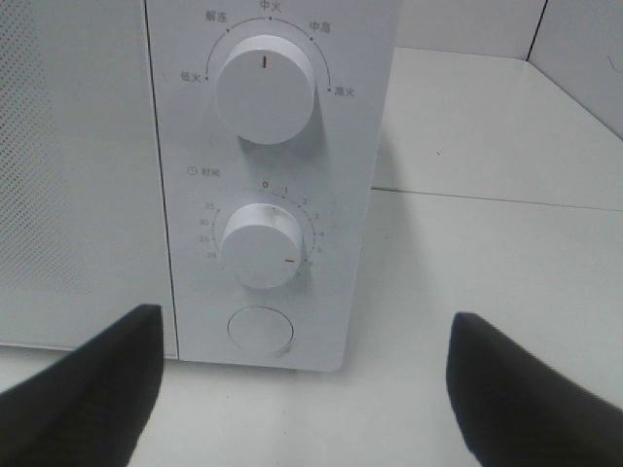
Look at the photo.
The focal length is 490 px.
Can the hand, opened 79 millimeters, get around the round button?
Yes.
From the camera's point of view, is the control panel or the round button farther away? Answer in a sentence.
It's the round button.
